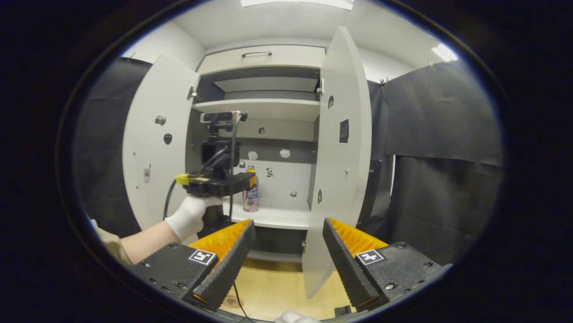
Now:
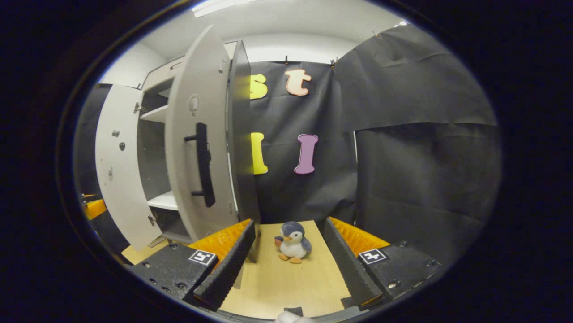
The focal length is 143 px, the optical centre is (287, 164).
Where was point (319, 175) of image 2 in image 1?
hidden
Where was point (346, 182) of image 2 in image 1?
[380, 200]
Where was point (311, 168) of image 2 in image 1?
hidden
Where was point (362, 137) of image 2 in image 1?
[405, 162]
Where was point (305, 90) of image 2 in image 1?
hidden
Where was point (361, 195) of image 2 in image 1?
[394, 213]
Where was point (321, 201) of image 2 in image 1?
hidden
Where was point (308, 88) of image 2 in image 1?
hidden
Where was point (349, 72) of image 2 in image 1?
[400, 97]
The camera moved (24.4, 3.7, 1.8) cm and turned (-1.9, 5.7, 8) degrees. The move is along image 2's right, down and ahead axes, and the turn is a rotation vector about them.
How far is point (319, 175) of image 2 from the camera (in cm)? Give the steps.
In image 1: hidden, so can't triangulate
Estimated depth ≈ 101.2 cm
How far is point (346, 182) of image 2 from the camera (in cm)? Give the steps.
In image 1: (380, 200)
Lens distortion: too large to triangulate
Estimated depth ≈ 101.2 cm
